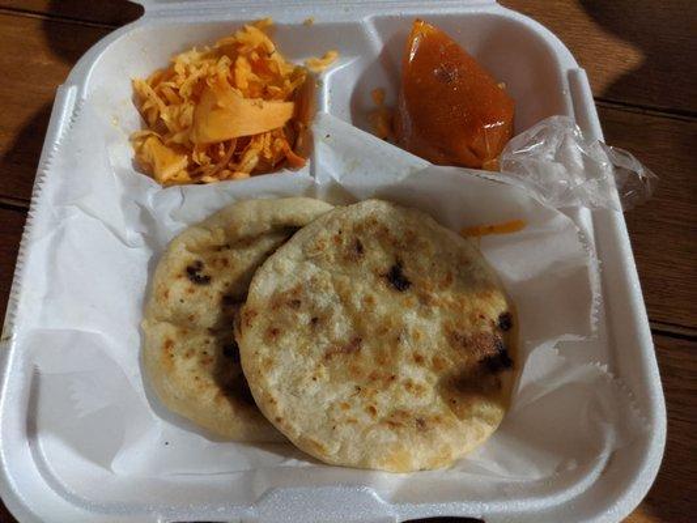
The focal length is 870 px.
**In the real world, how wide is the browned pupusa at column 378, row 339?
a. 4.2 inches b. 2.9 inches**
a

**Depth of the clear plastic bag at column 576, row 168 from the viewer?
a. 7.9 inches b. 22.6 inches c. 13.4 inches d. 4.7 inches**
c

